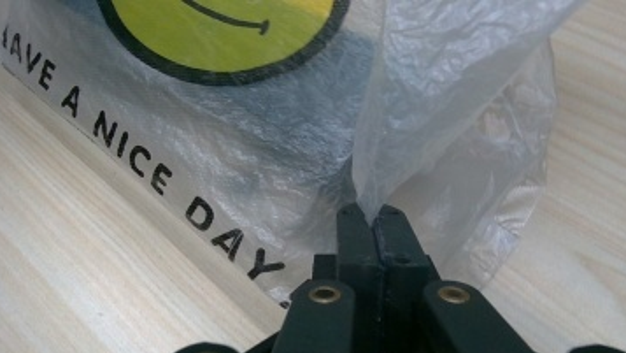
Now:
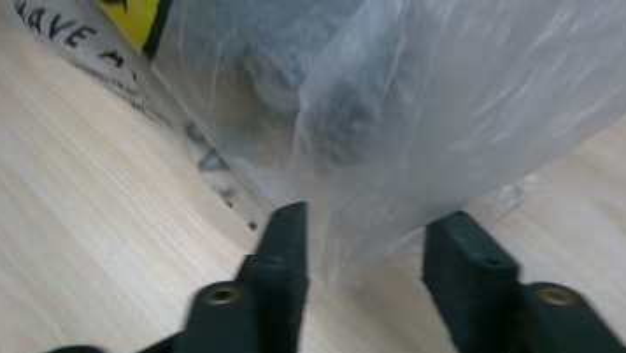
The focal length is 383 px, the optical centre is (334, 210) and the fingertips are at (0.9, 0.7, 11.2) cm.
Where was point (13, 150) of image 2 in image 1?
out of view
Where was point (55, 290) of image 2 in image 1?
out of view
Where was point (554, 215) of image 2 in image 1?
[538, 266]
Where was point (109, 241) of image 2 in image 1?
[99, 301]
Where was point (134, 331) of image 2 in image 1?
out of view
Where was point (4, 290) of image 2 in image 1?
out of view
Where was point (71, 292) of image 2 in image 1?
out of view
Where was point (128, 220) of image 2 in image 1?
[119, 278]
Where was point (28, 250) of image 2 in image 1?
[10, 312]
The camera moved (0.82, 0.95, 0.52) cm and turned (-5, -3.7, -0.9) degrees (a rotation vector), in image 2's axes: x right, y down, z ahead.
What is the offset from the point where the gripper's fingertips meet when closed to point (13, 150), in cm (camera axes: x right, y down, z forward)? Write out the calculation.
In image 1: out of view, so can't triangulate
Depth by eye ≈ 19.5 cm
Right of the camera ≈ -16.6 cm
Down from the camera ≈ -3.1 cm
Offset = (right, down, depth) - fingertips = (-16.6, -3.1, 19.5) - (0.9, 0.7, 11.2) = (-17.5, -3.8, 8.3) cm
Between the fingers? no
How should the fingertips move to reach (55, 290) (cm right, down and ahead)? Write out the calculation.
In image 1: out of view, so can't triangulate
Depth by eye ≈ 16.7 cm
Right of the camera = (x - centre x) · depth / focal length = (55 - 334) · 16.7 / 383 = -12.2 cm
Down from the camera = (y - centre y) · depth / focal length = (290 - 210) · 16.7 / 383 = 3.5 cm
Offset = (right, down, depth) - fingertips = (-12.2, 3.5, 16.7) - (0.9, 0.7, 11.2) = (-13.1, 2.8, 5.5) cm
Between the fingers? no
